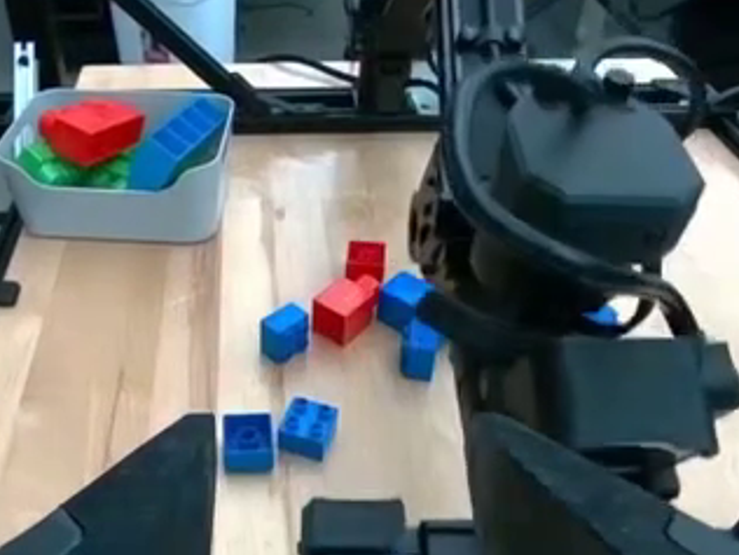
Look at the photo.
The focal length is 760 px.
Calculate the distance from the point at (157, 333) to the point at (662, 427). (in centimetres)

41.8 cm

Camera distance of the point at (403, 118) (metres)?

0.839 m

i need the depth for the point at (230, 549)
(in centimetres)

43.4 cm

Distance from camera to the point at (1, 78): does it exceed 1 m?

Yes

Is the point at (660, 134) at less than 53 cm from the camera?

Yes

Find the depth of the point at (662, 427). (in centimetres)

23.2 cm

